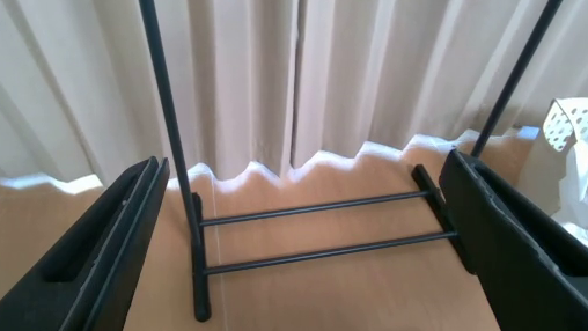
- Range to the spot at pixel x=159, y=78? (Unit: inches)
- The spot at pixel x=159, y=78 sits about 26.8in away.
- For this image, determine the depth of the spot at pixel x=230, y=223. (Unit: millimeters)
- Close to 1173mm.
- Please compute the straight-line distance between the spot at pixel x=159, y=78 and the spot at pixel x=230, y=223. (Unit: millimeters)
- roughly 600mm
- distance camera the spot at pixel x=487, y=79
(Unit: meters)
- 1.283m or so.
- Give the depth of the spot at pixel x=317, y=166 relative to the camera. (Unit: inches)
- Somewhere near 54.4in.
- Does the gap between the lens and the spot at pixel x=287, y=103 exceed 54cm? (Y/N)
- Y
